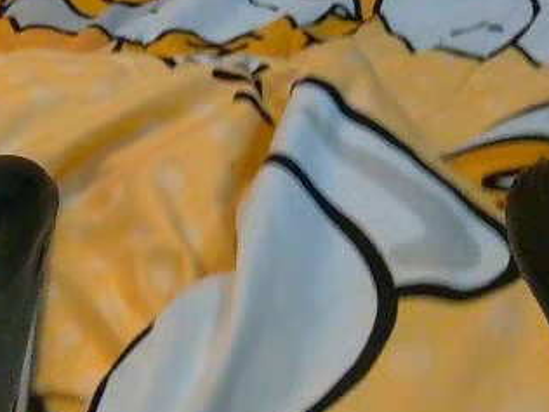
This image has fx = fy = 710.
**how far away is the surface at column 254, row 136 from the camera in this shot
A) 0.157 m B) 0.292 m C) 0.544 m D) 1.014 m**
B

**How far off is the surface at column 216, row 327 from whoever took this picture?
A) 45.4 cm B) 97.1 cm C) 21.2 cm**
C

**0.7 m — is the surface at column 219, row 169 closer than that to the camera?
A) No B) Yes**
B

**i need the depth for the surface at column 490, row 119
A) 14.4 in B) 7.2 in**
A

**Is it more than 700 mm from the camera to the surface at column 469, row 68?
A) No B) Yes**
A

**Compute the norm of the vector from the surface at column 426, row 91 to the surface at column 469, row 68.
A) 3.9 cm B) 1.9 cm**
A

